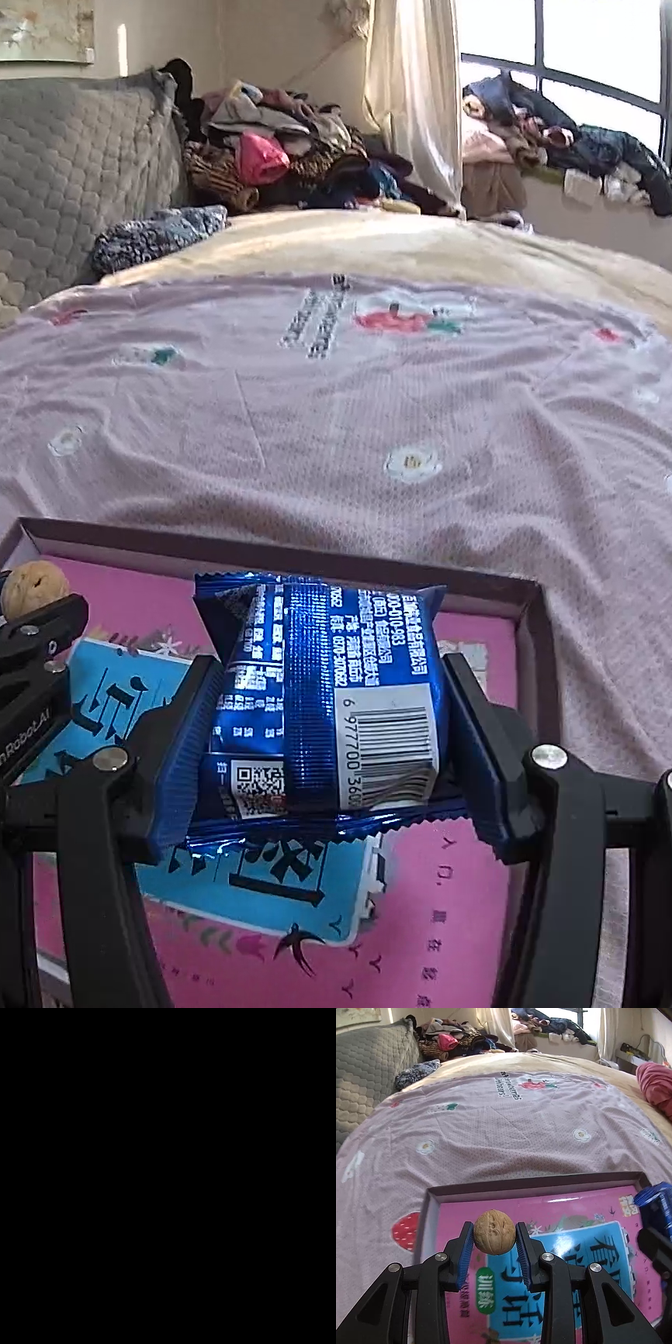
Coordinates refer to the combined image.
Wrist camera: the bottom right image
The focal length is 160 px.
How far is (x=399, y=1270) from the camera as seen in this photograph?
57 millimetres

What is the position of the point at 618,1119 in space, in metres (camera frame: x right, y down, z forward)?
(0.276, -0.141, 0.296)

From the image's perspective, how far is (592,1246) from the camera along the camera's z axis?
14.8cm

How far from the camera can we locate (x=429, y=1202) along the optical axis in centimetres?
16.9

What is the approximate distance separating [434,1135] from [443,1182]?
11.0 centimetres

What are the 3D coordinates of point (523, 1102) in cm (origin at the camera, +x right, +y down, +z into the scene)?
(4.6, -16.6, 33.0)

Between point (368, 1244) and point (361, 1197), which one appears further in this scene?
point (361, 1197)

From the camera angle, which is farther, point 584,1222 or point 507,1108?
point 507,1108

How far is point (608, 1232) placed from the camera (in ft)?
0.51

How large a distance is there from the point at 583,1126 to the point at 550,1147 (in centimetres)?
9.7

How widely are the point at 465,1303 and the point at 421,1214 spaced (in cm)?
10.6

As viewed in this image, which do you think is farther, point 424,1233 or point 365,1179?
point 365,1179

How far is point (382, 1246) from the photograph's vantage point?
0.15m

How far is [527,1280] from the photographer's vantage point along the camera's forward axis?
69 millimetres

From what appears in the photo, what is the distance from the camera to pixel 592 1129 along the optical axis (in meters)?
0.26

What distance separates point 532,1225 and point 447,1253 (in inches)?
4.32

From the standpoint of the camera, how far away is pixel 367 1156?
0.856 feet
